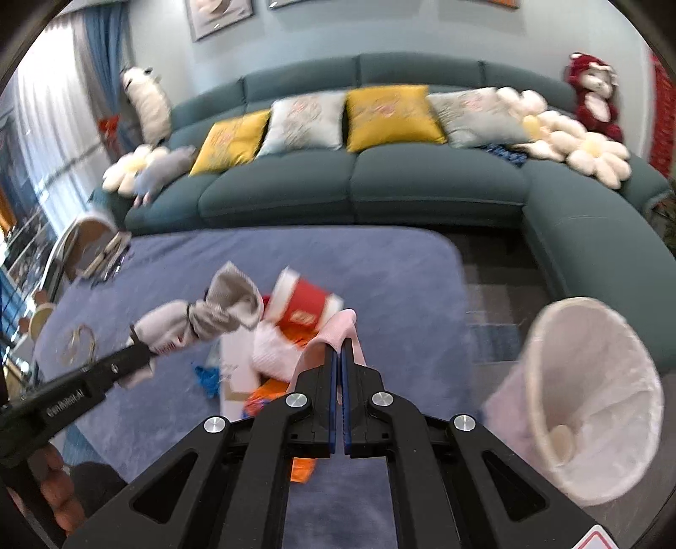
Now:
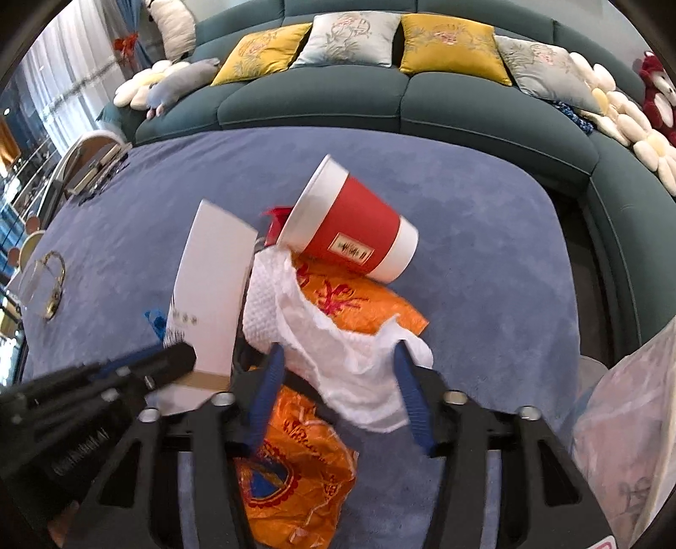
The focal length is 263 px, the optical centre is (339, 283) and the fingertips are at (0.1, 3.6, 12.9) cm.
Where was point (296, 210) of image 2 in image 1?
[271, 301]
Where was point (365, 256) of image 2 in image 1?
[312, 320]
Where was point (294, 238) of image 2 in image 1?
[273, 315]
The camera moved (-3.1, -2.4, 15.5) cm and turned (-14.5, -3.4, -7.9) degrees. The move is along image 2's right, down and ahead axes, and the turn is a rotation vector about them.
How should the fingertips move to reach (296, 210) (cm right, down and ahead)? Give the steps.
In image 1: (271, 301)
Lens distortion: too large to triangulate
Estimated depth ≈ 15.2 cm
Right of the camera ≈ -2.6 cm
Down from the camera ≈ -4.4 cm
From the fingertips = (right, down, depth) - fingertips = (-2.6, -4.4, 15.2) - (0.1, 3.6, 12.9) = (-2.7, -8.0, 2.3) cm
Would closing now pinch that exact spot? no
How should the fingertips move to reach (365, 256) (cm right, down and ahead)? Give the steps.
In image 1: (312, 320)
Lens distortion: small
Corrected for the turn = (312, 320) rotated by (14.5, 3.4, 7.9) degrees = (328, 250)
Disparity in x = 328 - 365 = -37 px
Pixels from centre = 328 - 339 = -11 px
Depth = (focal length * move right - pixels from centre * move ahead) / disparity = (263 * (-3.1) - (-11) * 15.5) / (-37) = (-815.3 - (-170.5)) / (-37) = -644.8 / (-37) = 17.4 cm
Right of the camera = (x - centre x) * depth / focal length = (365 - 339) * 17.4 / 263 = 1.7 cm
Down from the camera = (y - centre y) * depth / focal length = (256 - 283) * 17.4 / 263 = -1.8 cm
From the fingertips = (right, down, depth) - fingertips = (1.7, -1.8, 17.4) - (0.1, 3.6, 12.9) = (1.6, -5.4, 4.5) cm
Would closing now pinch that exact spot? no
